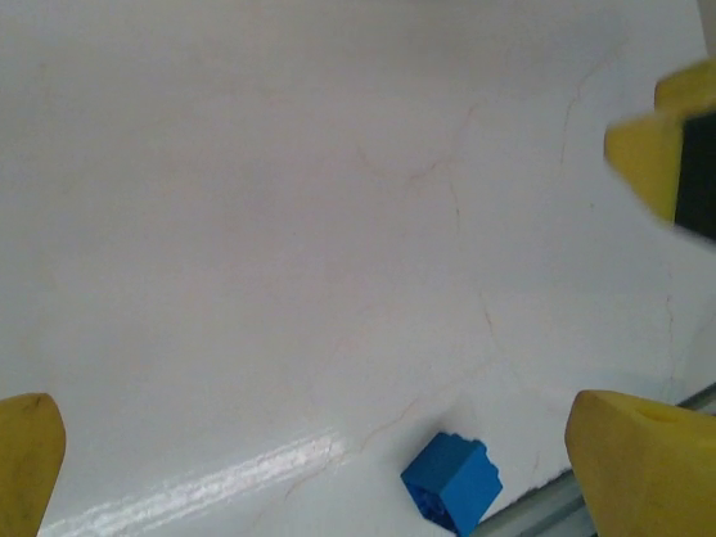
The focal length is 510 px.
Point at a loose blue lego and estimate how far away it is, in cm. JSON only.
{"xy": [453, 483], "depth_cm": 26.4}
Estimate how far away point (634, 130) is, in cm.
16.5
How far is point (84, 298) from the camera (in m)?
0.215
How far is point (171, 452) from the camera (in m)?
0.225
